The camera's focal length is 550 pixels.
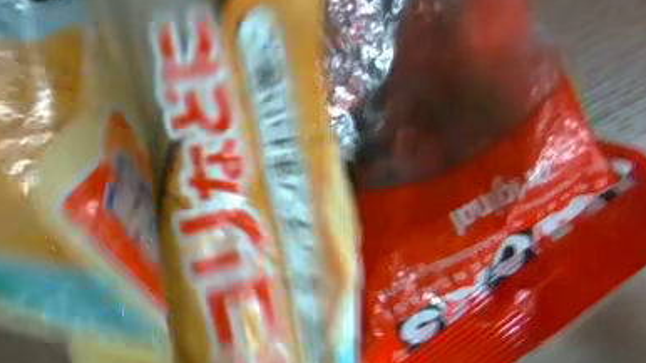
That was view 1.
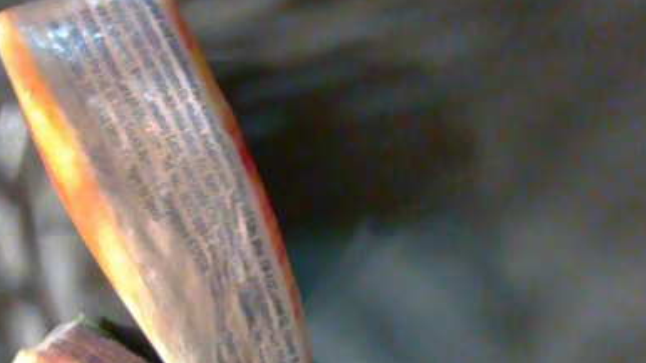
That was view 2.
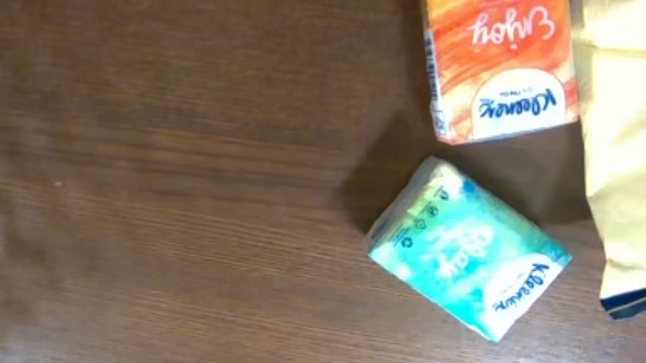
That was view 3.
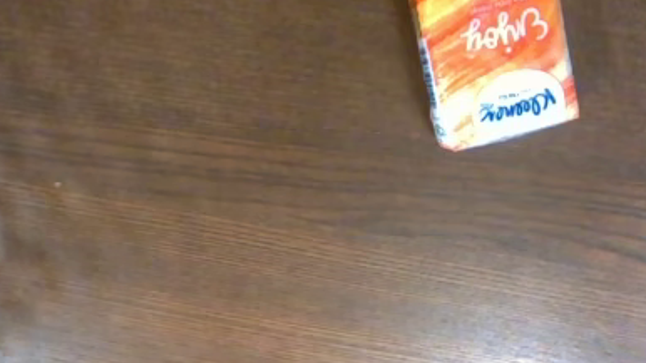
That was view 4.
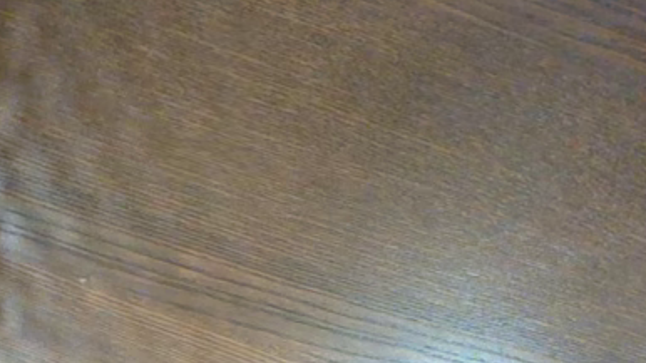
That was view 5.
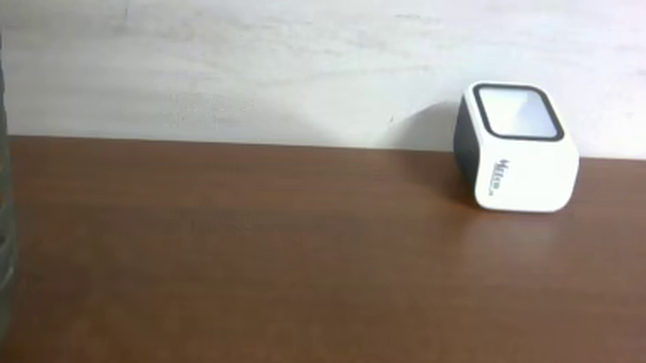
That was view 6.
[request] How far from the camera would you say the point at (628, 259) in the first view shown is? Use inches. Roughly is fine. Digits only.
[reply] 6
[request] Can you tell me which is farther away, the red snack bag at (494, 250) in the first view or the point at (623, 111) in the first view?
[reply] point at (623, 111) in the first view
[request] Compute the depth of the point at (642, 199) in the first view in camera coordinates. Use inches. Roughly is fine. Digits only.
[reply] 7
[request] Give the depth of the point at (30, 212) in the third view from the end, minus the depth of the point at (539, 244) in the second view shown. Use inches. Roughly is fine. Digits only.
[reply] 6
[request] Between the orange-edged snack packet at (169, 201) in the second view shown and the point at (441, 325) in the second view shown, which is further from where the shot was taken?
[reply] point at (441, 325) in the second view shown
